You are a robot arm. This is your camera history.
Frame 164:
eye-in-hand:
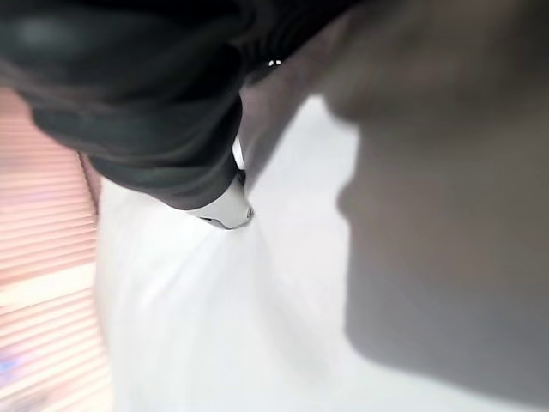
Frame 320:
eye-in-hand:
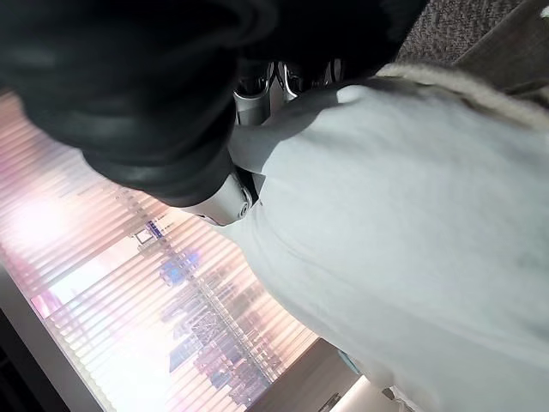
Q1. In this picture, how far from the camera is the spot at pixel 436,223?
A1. 83 millimeters

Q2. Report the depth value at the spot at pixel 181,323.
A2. 1264 millimeters

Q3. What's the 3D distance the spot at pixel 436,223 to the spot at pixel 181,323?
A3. 1345 millimeters

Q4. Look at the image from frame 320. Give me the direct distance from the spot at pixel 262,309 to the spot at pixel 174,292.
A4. 447 millimeters

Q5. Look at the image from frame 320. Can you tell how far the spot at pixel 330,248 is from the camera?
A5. 85 millimeters

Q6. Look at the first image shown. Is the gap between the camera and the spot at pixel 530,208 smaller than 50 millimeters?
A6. No

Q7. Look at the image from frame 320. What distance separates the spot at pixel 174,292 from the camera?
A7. 1275 millimeters

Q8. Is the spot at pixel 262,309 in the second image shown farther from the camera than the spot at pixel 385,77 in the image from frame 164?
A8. Yes

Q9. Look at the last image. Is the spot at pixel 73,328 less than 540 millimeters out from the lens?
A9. No

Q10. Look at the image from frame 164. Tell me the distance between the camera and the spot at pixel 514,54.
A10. 84 millimeters

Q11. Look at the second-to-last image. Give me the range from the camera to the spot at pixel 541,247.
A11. 79 millimeters

